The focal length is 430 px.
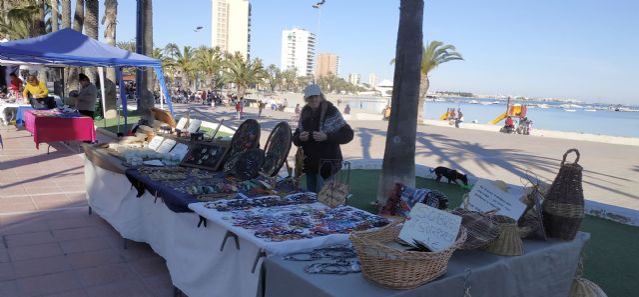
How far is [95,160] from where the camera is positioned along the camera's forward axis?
463 centimetres

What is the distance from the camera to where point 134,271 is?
3.63 meters

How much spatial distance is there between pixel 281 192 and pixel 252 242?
3.75 ft

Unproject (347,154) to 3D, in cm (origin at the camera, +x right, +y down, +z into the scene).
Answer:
(76, 16, 1158)

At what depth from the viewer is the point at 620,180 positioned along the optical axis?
32.9ft

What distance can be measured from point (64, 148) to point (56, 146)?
1.03ft

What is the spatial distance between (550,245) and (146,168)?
324cm

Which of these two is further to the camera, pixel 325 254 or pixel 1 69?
pixel 1 69

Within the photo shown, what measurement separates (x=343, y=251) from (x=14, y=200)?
16.7ft

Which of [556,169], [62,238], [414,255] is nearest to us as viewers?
[414,255]

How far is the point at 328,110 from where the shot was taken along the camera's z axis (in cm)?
399

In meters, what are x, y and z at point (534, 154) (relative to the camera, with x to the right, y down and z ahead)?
(6.93, 0.19, 14.02)

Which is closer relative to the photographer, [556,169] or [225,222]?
[225,222]

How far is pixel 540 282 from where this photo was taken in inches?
89.4

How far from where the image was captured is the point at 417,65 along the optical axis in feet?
17.1

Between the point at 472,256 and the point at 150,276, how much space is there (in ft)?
8.67

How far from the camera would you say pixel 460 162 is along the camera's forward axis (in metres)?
11.4

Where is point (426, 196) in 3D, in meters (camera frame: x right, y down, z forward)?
(0.79, 0.35, 3.22)

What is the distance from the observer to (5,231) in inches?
170

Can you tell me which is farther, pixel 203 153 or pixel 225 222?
pixel 203 153

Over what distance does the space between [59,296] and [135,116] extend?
1336 cm

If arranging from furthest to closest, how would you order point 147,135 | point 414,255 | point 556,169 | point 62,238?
point 556,169
point 147,135
point 62,238
point 414,255

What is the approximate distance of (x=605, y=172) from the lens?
11195mm
